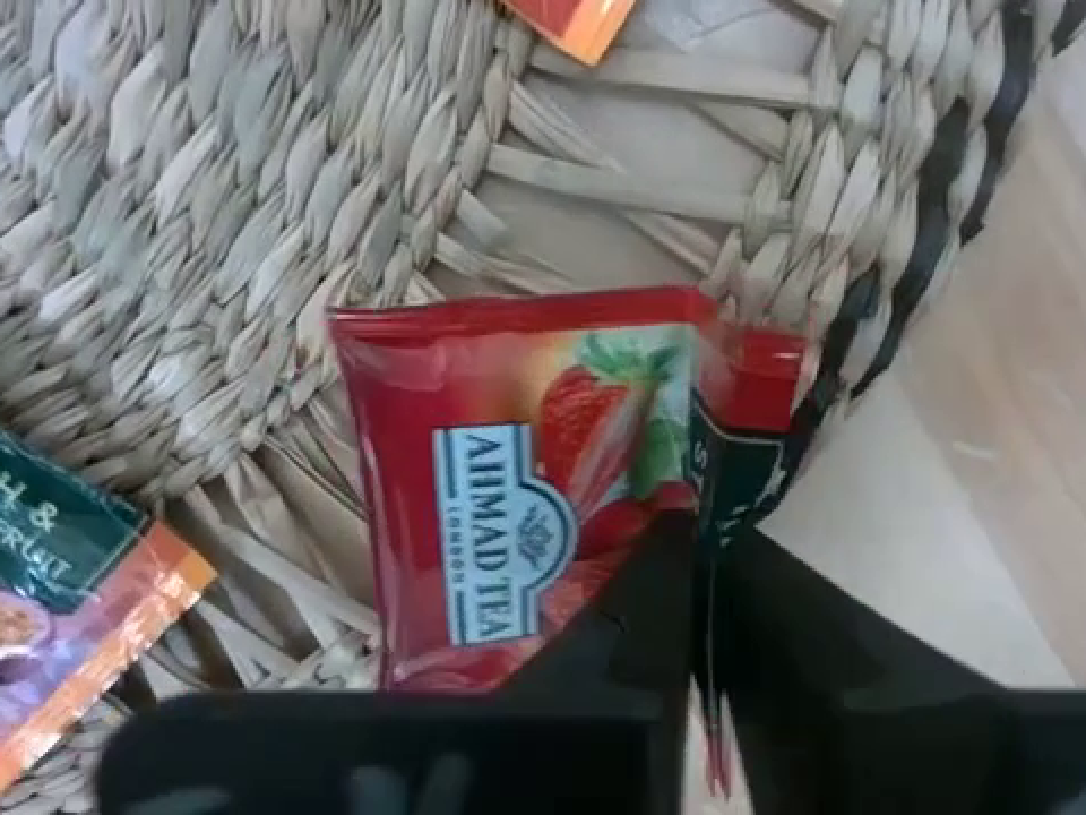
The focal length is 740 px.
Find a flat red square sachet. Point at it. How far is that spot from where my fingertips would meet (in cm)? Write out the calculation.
Where the fingertips would meet: at (702, 537), depth ≈ 10.9 cm
Flat red square sachet: at (548, 490), depth ≈ 9.3 cm
Forward = object depth - fingertip depth = 9.3 - 10.9 = -1.6 cm
Right of the fingertips ≈ -2.1 cm
Down from the fingertips ≈ -0.9 cm
Straight-line distance = √(forward² + right² + down²) = √((-1.6)² + (-2.1)² + (-0.9)²) = 2.8 cm
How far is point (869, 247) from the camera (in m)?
0.092
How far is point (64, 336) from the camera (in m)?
0.097
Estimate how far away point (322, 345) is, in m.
0.096
